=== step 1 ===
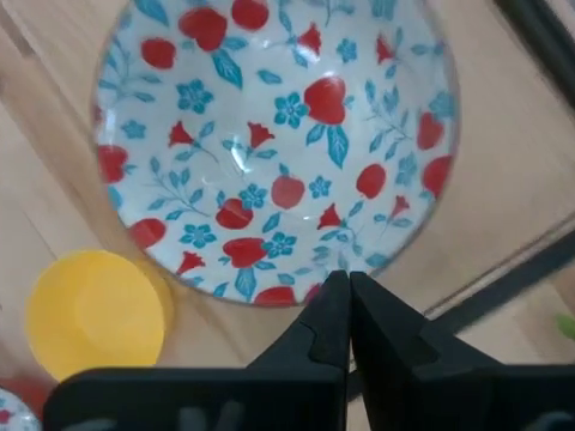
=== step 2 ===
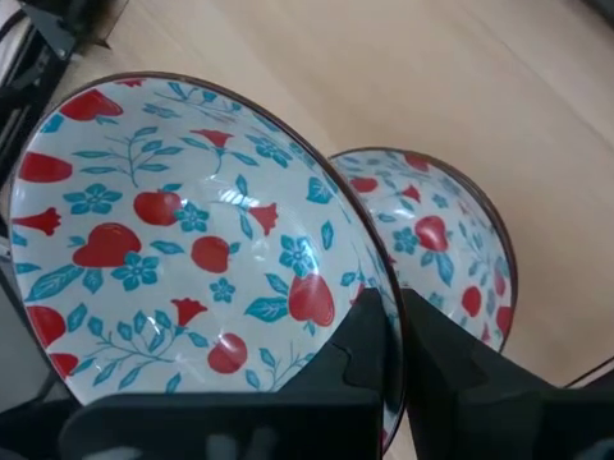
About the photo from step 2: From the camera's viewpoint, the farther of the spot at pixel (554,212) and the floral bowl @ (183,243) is the spot at pixel (554,212).
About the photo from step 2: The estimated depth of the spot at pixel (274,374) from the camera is 142 mm.
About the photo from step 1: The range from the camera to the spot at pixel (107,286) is 359 mm.
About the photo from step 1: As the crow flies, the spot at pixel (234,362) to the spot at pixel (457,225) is 234 mm.
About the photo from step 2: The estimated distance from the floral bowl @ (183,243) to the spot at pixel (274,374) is 56 mm.
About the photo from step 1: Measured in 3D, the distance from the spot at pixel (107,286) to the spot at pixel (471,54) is 377 mm.
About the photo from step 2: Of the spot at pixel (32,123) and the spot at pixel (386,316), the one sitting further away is the spot at pixel (32,123).
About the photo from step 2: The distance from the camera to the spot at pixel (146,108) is 123 mm.
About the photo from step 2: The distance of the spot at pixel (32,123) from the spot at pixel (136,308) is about 638 mm.
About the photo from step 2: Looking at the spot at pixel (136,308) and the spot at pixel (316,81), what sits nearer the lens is the spot at pixel (136,308).
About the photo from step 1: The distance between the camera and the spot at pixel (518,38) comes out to 311 mm.
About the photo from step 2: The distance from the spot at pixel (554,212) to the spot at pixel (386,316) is 163 mm.
